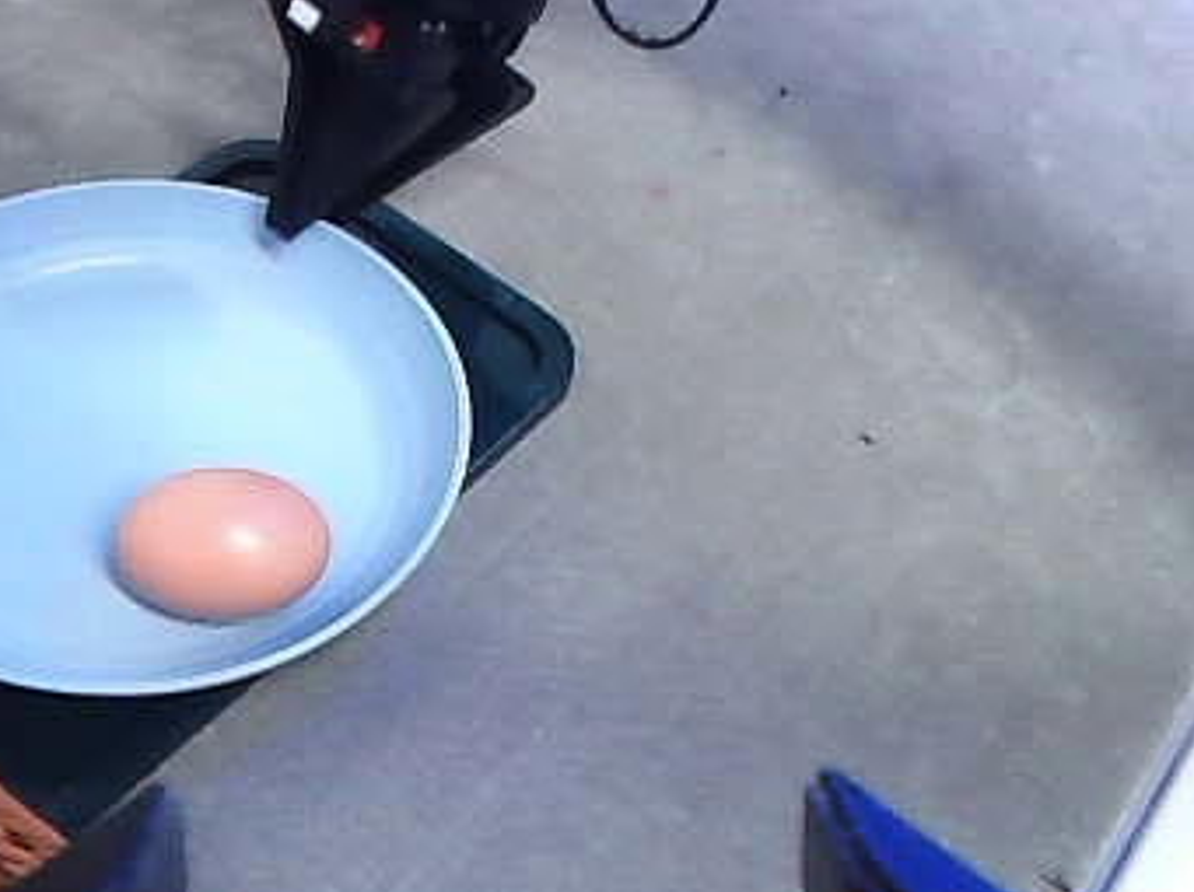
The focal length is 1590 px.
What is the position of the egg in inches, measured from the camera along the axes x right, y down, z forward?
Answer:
-3.4, 1.2, 18.0
